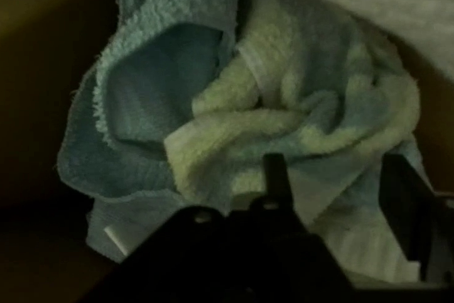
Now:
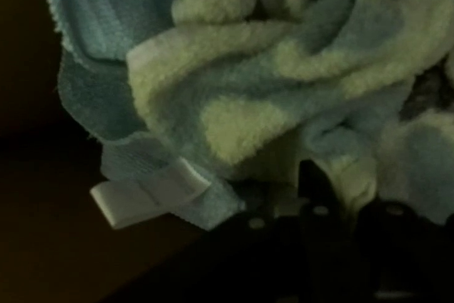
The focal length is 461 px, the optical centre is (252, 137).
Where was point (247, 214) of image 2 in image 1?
on the gripper
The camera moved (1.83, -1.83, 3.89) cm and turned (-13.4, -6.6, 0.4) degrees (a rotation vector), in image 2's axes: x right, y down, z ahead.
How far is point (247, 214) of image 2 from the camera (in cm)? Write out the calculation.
Same point in image 1: it moves with the camera, so can't triangulate
Estimated depth: about 12.1 cm
